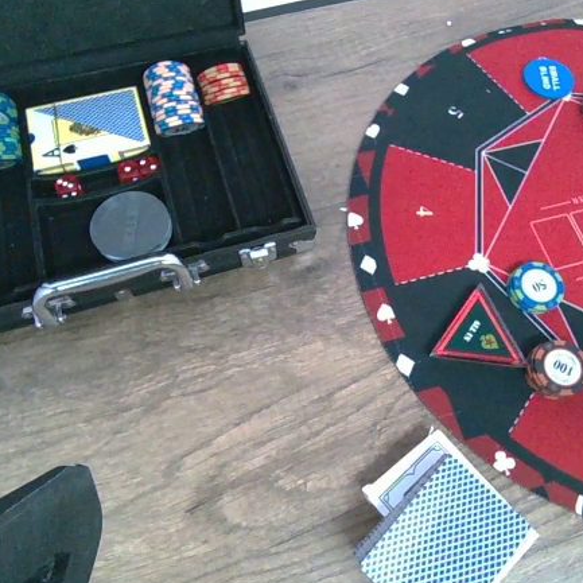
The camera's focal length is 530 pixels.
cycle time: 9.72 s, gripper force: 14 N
Question: how far is it the object located at (240,419) to the playing cards located at (449,539)
Answer: Best guess: 16cm.

Question: Does the blue disc located at (548,76) stretch wider than 10cm? Answer yes or no.
Answer: no

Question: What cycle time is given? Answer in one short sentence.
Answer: The cycle time given is 9.72 s.

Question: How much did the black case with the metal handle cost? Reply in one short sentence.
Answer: I can't tell what the case cost from a photo.

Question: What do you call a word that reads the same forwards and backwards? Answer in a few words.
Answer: A palindrome

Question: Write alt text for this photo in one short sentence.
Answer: An open poker case, a round red and black game mat, chips and playing cards lie on a wood-grain surface.

Question: Looking at this photo, what's the depth of the object located at (240,419)?
Answer: Its depth is about 37cm.

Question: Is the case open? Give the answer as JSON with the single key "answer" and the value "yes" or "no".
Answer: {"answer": "yes"}

Question: I'd like the distance from the camera to the blue disc located at (548,76).
Answer: 50cm from the camera.

